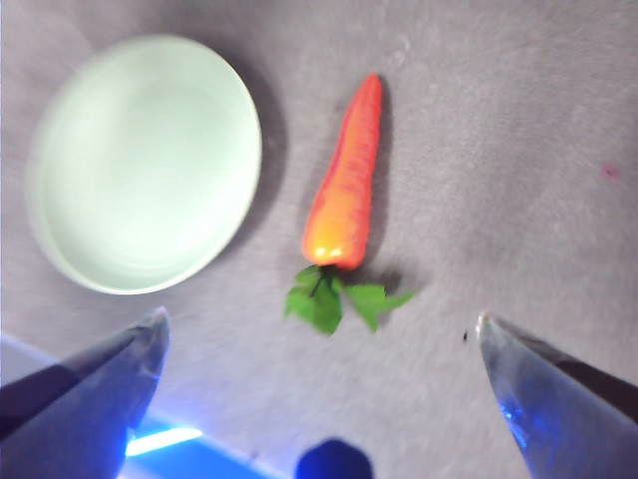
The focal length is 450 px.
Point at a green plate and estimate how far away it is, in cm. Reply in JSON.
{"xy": [145, 161], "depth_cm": 36.5}
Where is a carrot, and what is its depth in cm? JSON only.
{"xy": [346, 180], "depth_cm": 28.9}
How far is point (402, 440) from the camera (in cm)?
28.3
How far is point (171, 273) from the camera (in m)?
0.327
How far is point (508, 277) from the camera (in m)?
0.279
